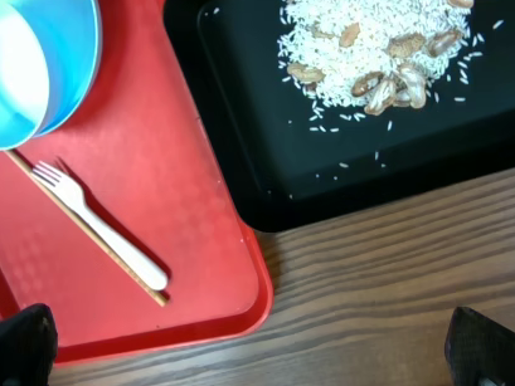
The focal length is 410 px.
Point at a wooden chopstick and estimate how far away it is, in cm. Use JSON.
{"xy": [87, 229], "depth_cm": 37.4}
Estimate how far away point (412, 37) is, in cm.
26.9
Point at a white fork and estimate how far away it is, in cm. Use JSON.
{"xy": [50, 177], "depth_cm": 37.3}
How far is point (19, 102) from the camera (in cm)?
36.3
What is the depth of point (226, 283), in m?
0.360
